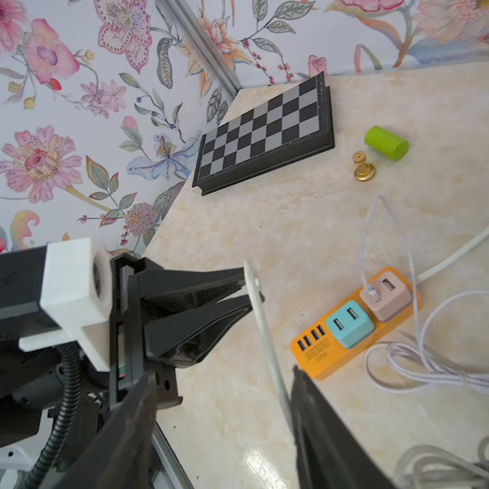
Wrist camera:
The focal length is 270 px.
Operator: sideways offset the orange power strip at (326, 355) vs gripper
Tell me briefly.
Robot: For the orange power strip at (326, 355): 4.8 inches to the right.
Operator: How far does the arm still need to advance before the fingertips are even with the orange power strip at (326, 355)? Tell me briefly.
Robot: 6.8 inches ahead.
